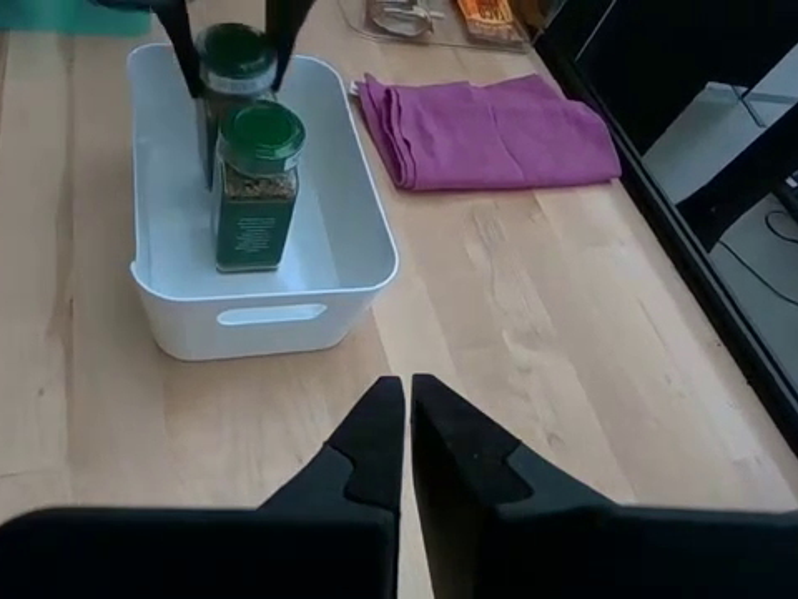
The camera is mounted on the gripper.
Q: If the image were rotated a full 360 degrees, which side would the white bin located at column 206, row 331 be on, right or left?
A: left
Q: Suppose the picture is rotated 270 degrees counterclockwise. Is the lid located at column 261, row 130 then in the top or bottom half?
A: top
